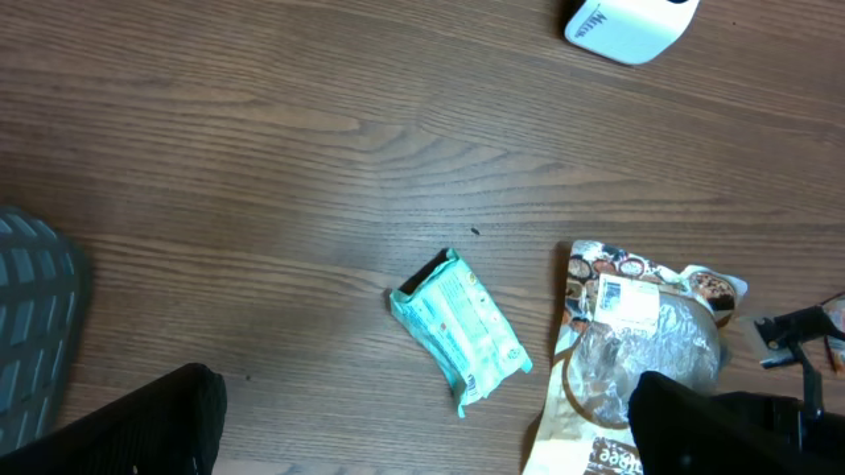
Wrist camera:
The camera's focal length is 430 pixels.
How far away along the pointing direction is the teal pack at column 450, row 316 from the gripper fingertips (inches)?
approximately 8.1 inches

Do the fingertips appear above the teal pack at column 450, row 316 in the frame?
no

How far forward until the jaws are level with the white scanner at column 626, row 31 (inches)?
approximately 12.9 inches

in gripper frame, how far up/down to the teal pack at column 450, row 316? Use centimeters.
down: 13.1 centimeters

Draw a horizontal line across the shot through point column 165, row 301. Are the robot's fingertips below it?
yes

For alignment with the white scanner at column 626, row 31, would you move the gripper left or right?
right

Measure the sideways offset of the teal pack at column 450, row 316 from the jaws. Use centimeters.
right: 2.0 centimeters

